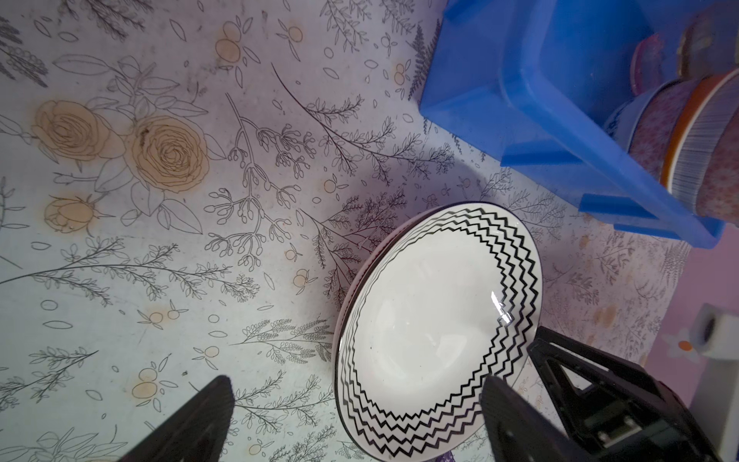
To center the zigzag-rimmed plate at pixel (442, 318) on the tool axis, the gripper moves 3.2 inches to the right and 3.3 inches down.
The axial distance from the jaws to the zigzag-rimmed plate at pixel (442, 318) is 5.0 inches.
